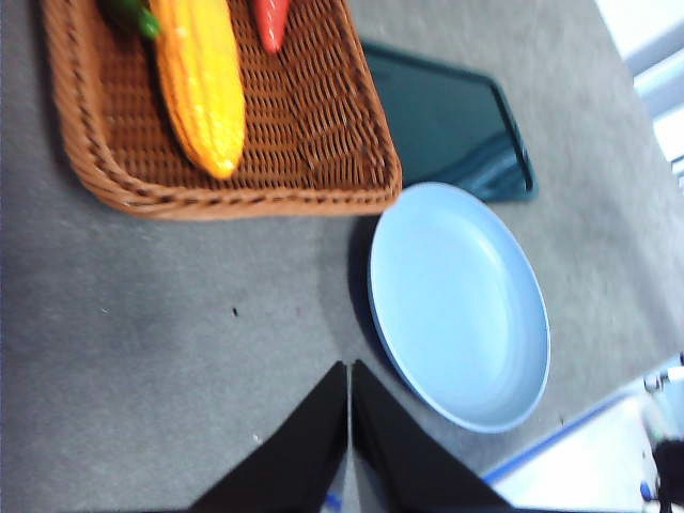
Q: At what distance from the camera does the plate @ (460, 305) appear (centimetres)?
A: 41.7 cm from the camera.
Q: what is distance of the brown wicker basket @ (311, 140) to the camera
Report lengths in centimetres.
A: Estimated at 35.3 cm.
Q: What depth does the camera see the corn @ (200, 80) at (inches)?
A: I'd estimate 10.6 in.
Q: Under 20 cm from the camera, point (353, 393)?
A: yes
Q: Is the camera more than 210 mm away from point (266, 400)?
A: yes
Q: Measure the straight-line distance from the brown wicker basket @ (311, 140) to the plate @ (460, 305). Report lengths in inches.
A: Around 7.4 in.
